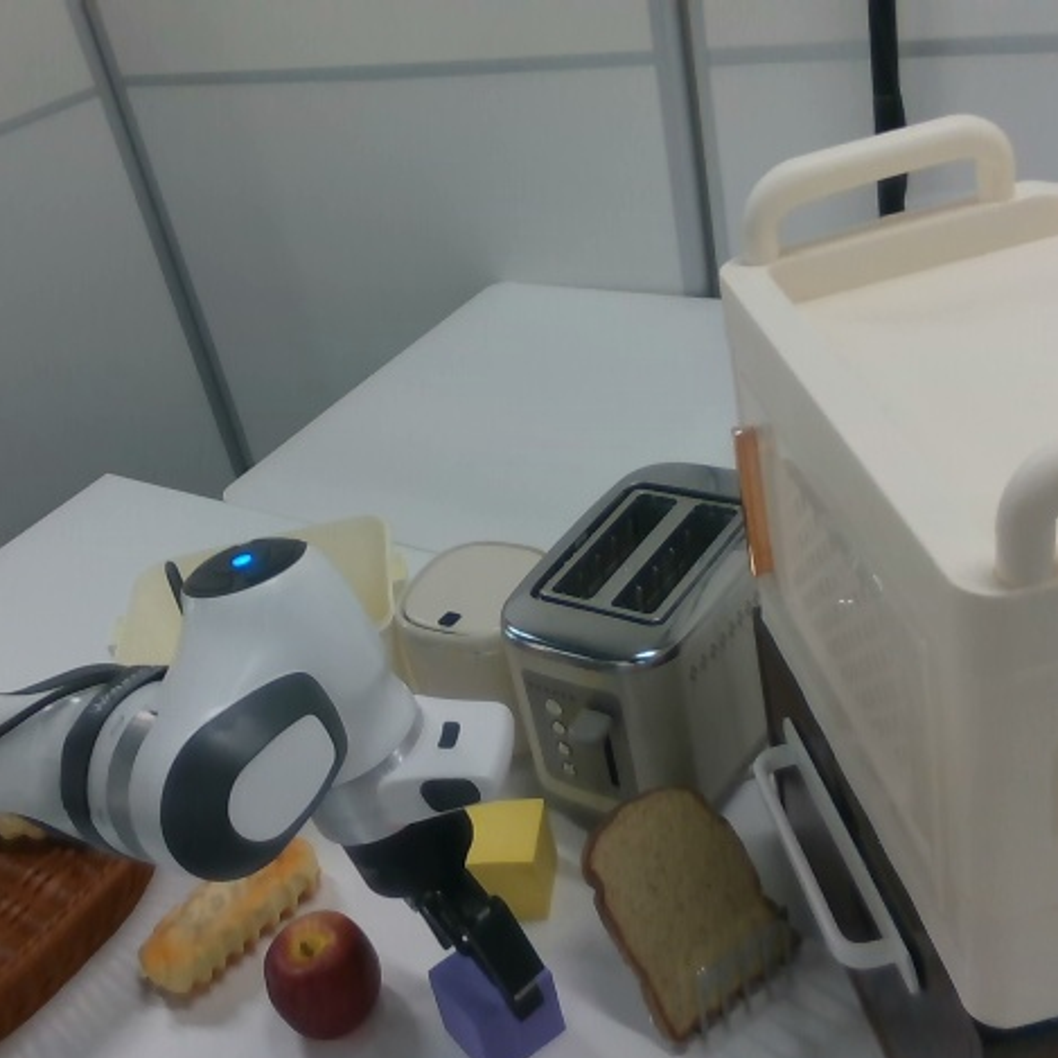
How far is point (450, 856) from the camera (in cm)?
80.4
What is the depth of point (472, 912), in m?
0.799
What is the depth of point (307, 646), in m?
0.710
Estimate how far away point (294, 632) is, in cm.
70.5
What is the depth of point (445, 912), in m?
0.823
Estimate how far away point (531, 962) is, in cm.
80.8
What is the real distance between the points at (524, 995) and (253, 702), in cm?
28.6
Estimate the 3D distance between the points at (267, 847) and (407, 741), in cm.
11.3
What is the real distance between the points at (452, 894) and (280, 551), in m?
0.241
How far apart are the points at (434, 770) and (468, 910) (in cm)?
10.5
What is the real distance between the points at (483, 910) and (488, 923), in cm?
0.8
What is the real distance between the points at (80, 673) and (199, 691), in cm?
11.9
